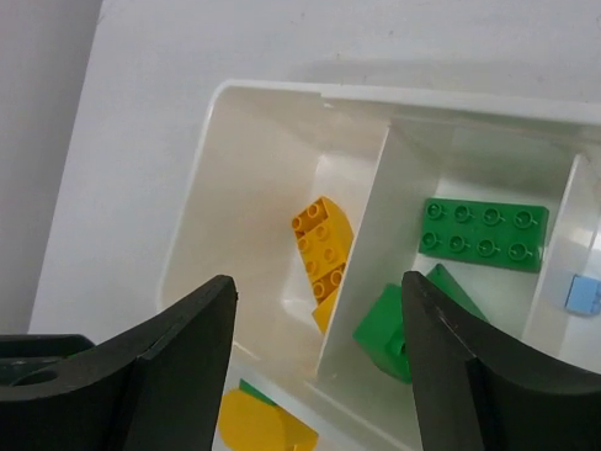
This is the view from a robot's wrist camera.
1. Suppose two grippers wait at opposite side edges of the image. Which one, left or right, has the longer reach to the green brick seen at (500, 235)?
left
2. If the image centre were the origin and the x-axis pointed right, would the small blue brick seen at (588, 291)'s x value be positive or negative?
positive
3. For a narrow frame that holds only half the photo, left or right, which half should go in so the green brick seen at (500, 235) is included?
right
